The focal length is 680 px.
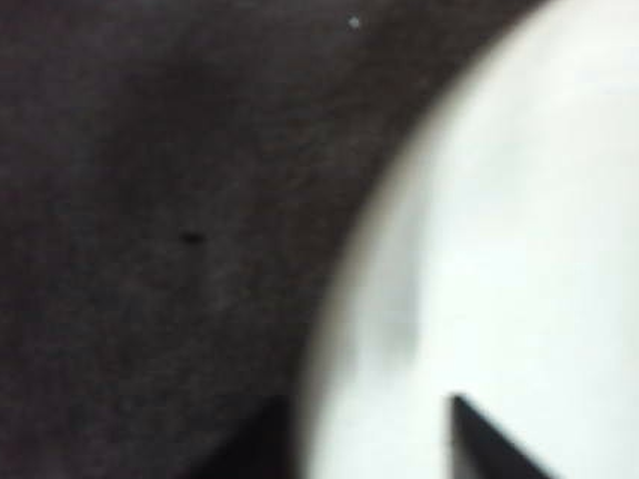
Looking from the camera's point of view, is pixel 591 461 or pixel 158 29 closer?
pixel 158 29

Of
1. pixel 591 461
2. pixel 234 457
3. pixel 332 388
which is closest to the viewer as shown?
pixel 234 457

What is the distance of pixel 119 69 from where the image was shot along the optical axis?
10.8 centimetres

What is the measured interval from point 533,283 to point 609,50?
0.160 feet

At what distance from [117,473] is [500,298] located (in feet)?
0.250

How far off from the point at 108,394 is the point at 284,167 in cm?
4.9

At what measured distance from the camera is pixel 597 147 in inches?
5.31

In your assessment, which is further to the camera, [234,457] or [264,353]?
[264,353]

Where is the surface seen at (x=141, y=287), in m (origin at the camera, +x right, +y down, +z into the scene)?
(-0.029, 0.008, 0.115)

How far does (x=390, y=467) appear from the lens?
0.125 meters

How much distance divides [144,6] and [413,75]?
0.051m

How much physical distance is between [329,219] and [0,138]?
5.5 centimetres

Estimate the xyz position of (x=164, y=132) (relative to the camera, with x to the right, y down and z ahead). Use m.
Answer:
(-0.025, -0.017, 0.113)

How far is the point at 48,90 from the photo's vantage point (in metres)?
0.104

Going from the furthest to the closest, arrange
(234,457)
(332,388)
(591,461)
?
(591,461) > (332,388) > (234,457)

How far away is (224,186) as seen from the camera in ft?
0.390

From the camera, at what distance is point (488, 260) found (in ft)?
0.422

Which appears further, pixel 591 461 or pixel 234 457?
pixel 591 461

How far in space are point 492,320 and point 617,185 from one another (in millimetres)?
40

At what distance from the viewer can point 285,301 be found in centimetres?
12.8

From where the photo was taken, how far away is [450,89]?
13.6cm

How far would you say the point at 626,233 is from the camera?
0.142m

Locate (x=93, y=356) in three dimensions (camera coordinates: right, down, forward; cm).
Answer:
(-3.7, 1.9, 11.4)
